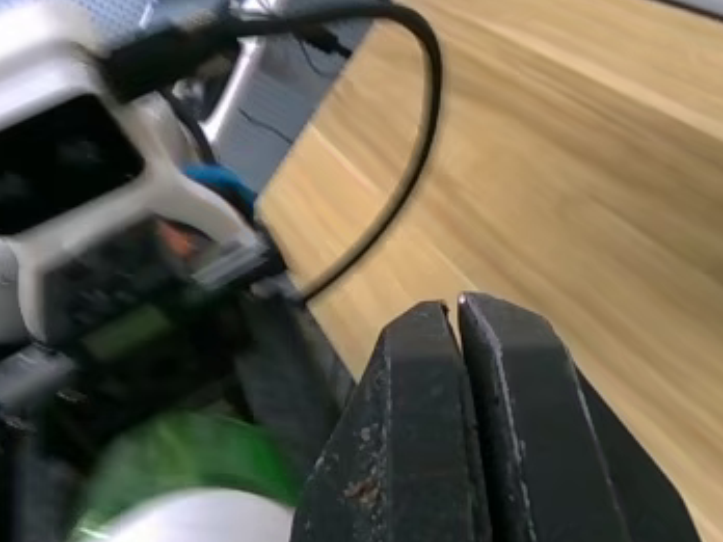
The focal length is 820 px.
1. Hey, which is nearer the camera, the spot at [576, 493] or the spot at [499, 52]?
spot at [576, 493]
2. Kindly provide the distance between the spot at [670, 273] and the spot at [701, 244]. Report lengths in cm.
2.0
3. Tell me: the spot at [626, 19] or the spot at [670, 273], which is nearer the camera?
spot at [670, 273]
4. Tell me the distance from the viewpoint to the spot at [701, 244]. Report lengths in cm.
36.6
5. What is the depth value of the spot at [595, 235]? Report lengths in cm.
41.4
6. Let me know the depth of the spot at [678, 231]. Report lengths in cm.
37.7
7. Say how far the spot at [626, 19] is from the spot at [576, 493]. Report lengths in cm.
44.6
